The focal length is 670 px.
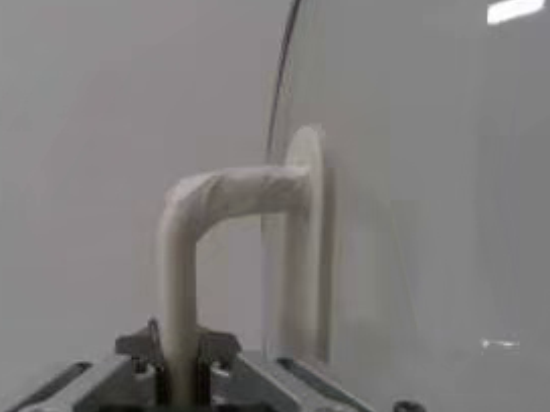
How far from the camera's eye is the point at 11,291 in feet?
1.406

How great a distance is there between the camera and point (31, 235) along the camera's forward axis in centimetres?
43.0

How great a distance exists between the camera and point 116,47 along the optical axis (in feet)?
1.425

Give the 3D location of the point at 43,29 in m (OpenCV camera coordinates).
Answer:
(-0.159, -0.123, 0.436)

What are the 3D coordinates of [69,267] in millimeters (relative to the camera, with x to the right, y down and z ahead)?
(-136, 41, 427)

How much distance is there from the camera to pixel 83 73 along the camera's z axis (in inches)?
17.09

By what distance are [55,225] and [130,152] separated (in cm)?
7.1

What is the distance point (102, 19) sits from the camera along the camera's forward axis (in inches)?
17.15

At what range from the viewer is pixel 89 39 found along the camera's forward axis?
435mm

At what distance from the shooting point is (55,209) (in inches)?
16.95

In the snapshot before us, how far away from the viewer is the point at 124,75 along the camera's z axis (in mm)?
434

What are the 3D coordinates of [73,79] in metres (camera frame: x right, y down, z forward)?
(-0.136, -0.086, 0.434)

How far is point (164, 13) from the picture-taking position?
43.5cm
